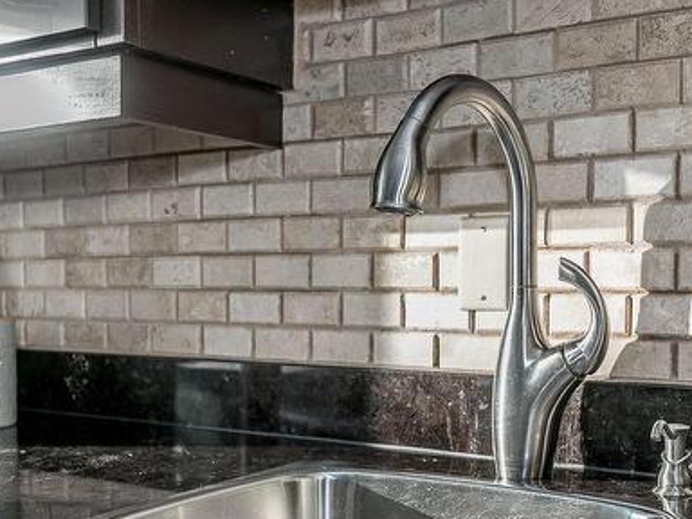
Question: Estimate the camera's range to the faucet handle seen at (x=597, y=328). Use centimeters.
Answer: ~150.2 centimeters

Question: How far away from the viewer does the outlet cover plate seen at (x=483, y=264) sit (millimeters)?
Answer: ~1690 millimeters

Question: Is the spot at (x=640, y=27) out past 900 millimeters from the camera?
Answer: Yes

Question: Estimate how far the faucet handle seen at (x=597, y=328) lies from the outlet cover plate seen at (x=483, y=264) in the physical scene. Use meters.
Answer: ~0.231 meters

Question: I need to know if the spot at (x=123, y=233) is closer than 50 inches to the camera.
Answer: No

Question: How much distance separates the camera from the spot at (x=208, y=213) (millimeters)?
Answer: ~1942 millimeters

